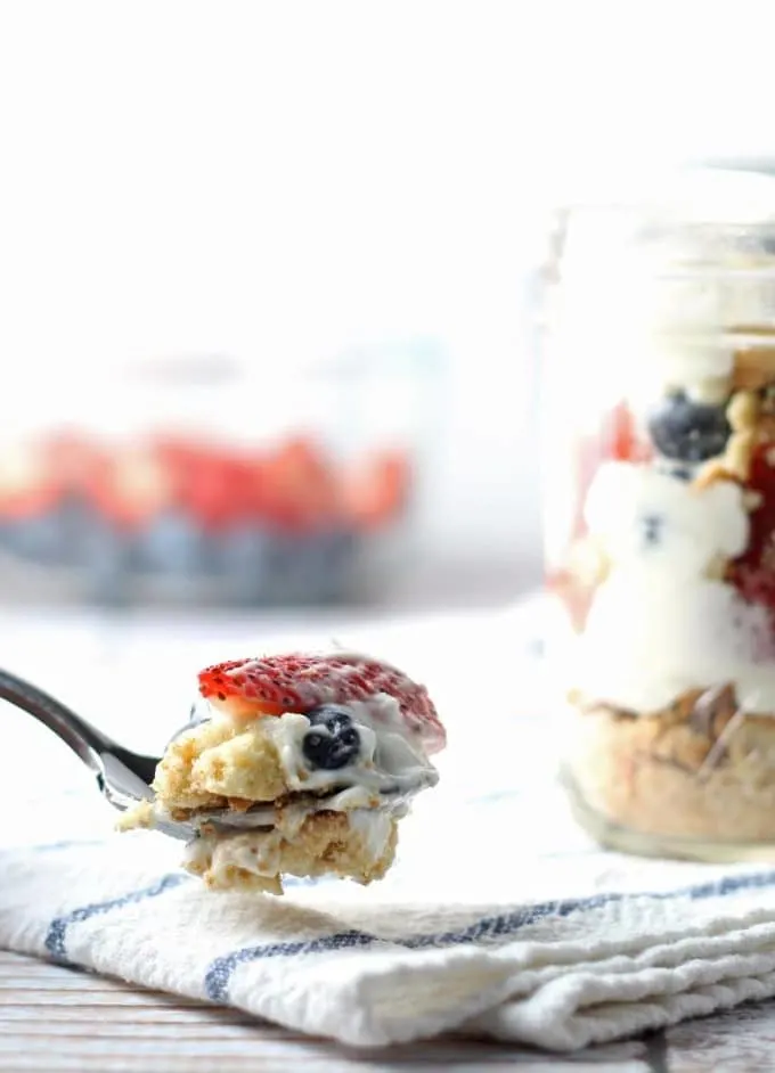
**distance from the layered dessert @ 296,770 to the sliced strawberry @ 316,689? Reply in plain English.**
A straight line from the layered dessert @ 296,770 to the sliced strawberry @ 316,689 would be 1.8 centimetres long.

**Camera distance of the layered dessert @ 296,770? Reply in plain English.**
Looking through the camera, the layered dessert @ 296,770 is about 45.2 centimetres away.

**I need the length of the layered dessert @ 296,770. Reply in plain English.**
Judging from the image, the layered dessert @ 296,770 is about 5.6 centimetres long.

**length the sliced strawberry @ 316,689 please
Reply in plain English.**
Measured along its longest side, the sliced strawberry @ 316,689 is about 4.0 centimetres.

